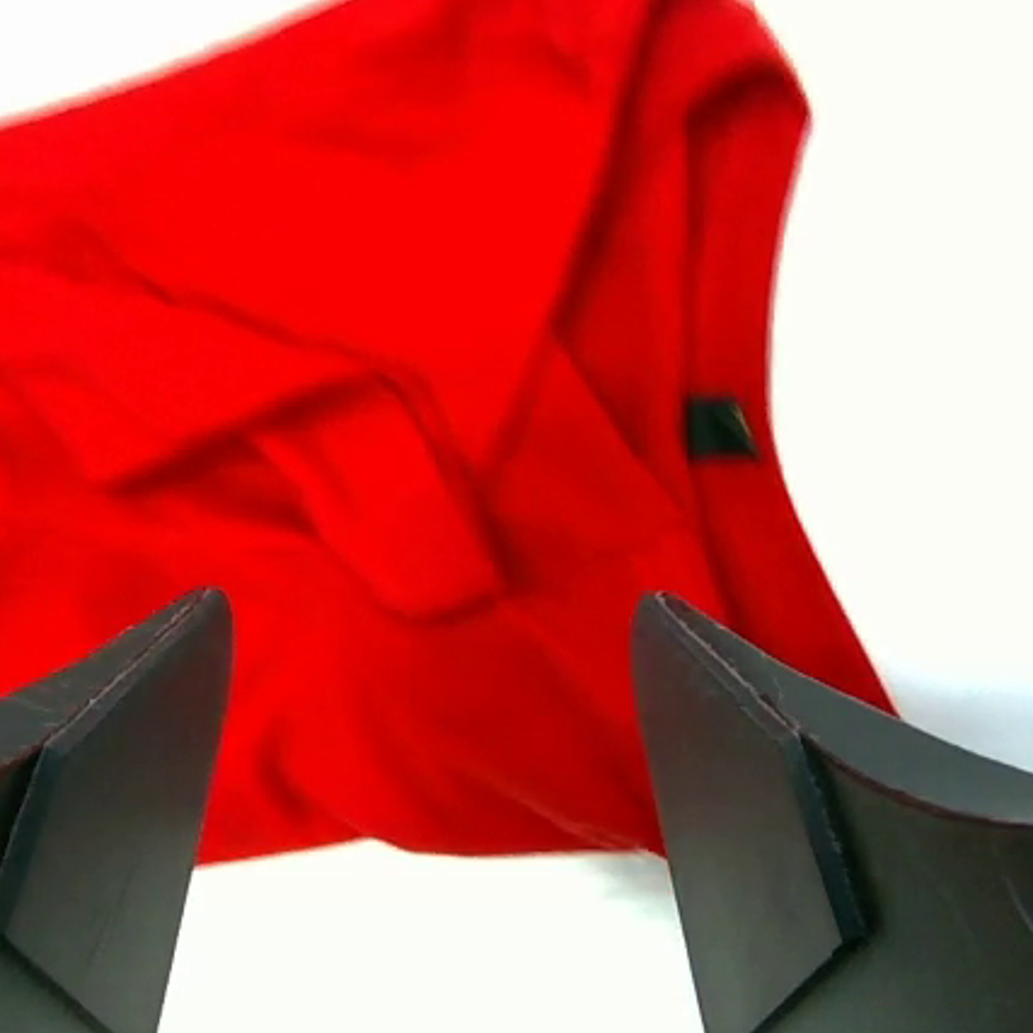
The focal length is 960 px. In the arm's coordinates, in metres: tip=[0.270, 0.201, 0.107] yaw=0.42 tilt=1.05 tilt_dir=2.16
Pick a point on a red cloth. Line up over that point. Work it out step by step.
Red cloth: at (330, 325)
Going straight down, the gripper lands at: (517, 613)
Offset right in the image ~ -0.049 m
Offset up in the image ~ 0.075 m
Image right, in the arm's axes = (cos(yaw), sin(yaw)) = (cos(0.42), sin(0.42)) = (0.913, 0.408)
Image up, in the arm's axes = (-sin(yaw), cos(yaw)) = (-0.408, 0.913)
Move = offset right * image right + offset up * image up = -0.049 * (0.913, 0.408) + 0.075 * (-0.408, 0.913) = (-0.075, 0.048) m
New position = tip + move = (0.270, 0.201) + (-0.075, 0.048) = (0.195, 0.249) m
Length of the move = sqrt((-0.075)**2 + 0.048**2) = 0.089 m
Lined up already (within 0.02 m)? 0.089 >= 0.02, so no
